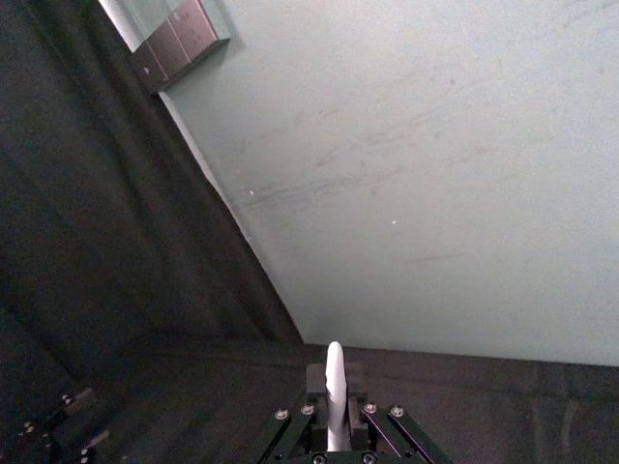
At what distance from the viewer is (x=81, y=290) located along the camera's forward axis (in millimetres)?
848

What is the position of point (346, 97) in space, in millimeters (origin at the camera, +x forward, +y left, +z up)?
(667, -66, 238)

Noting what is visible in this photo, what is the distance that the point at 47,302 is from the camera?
80.6 centimetres

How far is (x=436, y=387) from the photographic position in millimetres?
401

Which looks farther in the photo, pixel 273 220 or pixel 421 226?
pixel 273 220

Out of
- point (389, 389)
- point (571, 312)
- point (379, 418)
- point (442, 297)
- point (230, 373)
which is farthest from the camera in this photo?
point (442, 297)

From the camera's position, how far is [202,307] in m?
0.994

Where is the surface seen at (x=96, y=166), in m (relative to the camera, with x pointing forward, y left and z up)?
(0.844, 0.474, 0.147)

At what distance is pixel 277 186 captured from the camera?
861mm

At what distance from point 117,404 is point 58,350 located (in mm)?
258

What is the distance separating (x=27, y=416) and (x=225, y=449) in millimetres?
576

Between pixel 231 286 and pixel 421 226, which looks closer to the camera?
pixel 421 226

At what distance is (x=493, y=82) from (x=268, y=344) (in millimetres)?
522

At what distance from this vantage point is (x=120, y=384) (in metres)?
0.737

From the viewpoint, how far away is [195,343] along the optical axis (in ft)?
2.437

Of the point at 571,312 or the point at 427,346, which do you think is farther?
the point at 427,346

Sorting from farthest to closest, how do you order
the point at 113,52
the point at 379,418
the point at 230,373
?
1. the point at 113,52
2. the point at 230,373
3. the point at 379,418

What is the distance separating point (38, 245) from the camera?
2.608 ft

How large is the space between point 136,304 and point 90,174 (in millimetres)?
320

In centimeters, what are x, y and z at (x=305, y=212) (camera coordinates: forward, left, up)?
(85.6, 0.8, 4.6)

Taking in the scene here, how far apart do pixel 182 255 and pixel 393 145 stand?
584 mm

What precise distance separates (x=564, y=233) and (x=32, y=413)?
3.471 feet

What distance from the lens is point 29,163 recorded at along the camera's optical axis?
0.779 meters
